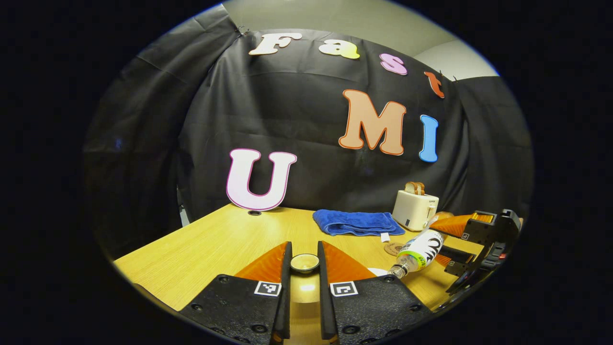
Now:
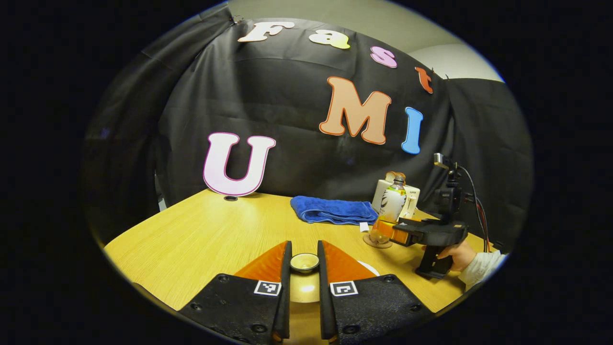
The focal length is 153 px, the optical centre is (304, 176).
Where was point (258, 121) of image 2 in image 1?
[278, 137]
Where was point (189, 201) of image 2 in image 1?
[213, 215]
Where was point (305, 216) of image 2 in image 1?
[328, 229]
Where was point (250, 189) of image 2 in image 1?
[273, 204]
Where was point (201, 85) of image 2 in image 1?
[218, 101]
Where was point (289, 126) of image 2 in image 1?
[309, 141]
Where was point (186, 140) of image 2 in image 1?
[207, 155]
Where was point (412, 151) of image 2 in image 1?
[429, 159]
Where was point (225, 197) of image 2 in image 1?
[249, 212]
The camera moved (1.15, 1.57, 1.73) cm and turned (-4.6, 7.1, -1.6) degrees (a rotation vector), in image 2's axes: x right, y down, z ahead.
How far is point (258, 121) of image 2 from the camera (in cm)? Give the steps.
In image 1: (278, 137)
Lens distortion: too large to triangulate
Estimated depth ≈ 59.7 cm
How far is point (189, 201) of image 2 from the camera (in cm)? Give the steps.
In image 1: (213, 215)
Lens distortion: too large to triangulate
Estimated depth ≈ 41.6 cm
